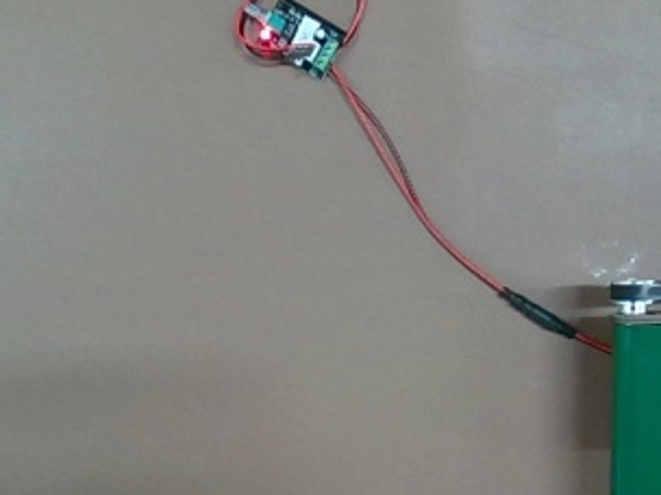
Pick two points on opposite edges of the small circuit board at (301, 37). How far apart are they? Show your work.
Physical size ≈ 5.0 cm
Edge pixels: (265, 16), (333, 56)
Apparent size = √((333 - 265)² + (56 - 16)²) = 79 px
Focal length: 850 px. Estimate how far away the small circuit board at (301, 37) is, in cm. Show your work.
Depth = focal length · physical size / apparent size = 850 · 5.0 / 79 = 53.8 cm
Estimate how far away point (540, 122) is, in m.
0.57
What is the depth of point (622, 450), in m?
0.54
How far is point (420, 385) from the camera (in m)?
0.60
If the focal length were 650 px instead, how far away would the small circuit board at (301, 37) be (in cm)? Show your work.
Depth = focal length · physical size / apparent size = 650 · 5.0 / 79 = 41.1 cm
